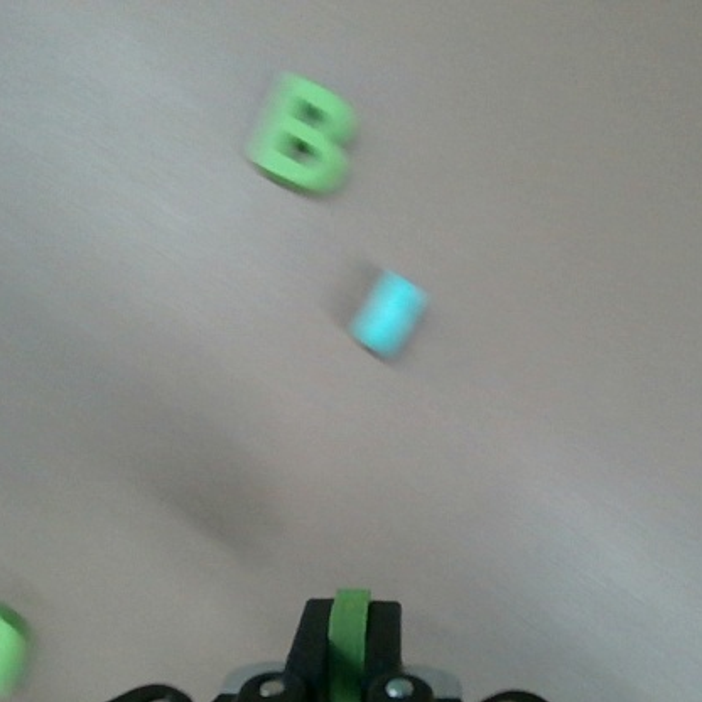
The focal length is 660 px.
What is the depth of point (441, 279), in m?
0.212
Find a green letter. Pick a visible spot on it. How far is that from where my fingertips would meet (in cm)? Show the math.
Where the fingertips would meet: at (352, 659), depth ≈ 16.4 cm
Green letter: at (307, 125), depth ≈ 20.2 cm
Ahead = object depth - fingertip depth = 20.2 - 16.4 = 3.8 cm
Right of the fingertips ≈ -1.6 cm
Down from the fingertips ≈ -15.1 cm
Total distance = sqrt(ahead^2 + right^2 + down^2) = sqrt(3.8^2 + (-1.6)^2 + (-15.1)^2) = 15.7 cm
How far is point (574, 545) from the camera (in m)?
0.224
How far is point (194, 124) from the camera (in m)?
0.200
